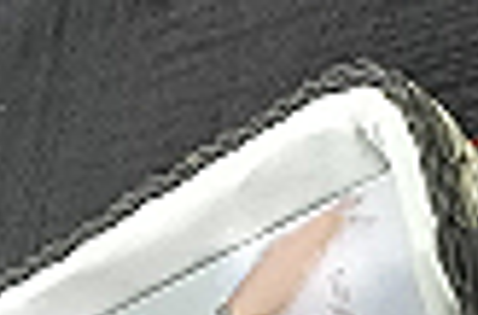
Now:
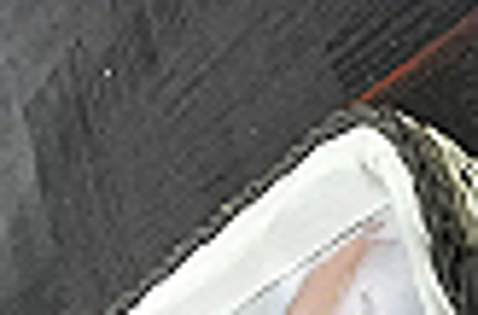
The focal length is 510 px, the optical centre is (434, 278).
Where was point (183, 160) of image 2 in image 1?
[152, 125]
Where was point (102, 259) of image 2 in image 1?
[11, 192]
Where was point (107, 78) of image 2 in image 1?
out of view
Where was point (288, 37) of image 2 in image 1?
[330, 44]
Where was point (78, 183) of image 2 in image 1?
[22, 94]
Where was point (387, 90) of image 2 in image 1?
hidden
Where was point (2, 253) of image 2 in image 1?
out of view
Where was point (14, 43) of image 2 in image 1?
out of view
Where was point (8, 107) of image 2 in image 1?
out of view
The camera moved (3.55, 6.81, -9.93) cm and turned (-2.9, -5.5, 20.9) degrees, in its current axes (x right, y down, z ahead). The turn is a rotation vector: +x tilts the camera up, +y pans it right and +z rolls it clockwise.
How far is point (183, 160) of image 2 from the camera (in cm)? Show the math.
Match in image 1: (152, 125)
Lens distortion: small
Corrected for the turn = (152, 125) rotated by (2.9, 5.5, -20.9) degrees = (171, 204)
Shift in y = 204 - 160 = 44 px
Pixels from centre = 204 - 278 = -74 px
Depth = (focal length * move down - pixels from centre * move ahead) / shift = (510 * 6.81 - (-74) * (-9.93)) / 44 = (3473.1 - 734.82) / 44 = 2738.28 / 44 = 62.2 cm
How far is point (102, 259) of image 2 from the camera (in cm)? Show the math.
Match in image 1: (11, 192)
Lens distortion: small
Corrected for the turn = (11, 192) rotated by (2.9, 5.5, -20.9) degrees = (79, 311)
Shift in y = 311 - 259 = 52 px
Pixels from centre = 311 - 278 = 33 px
Depth = (focal length * move down - pixels from centre * move ahead) / shift = (510 * 6.81 - 33 * (-9.93)) / 52 = (3473.1 - (-327.69)) / 52 = 3800.79 / 52 = 73.1 cm
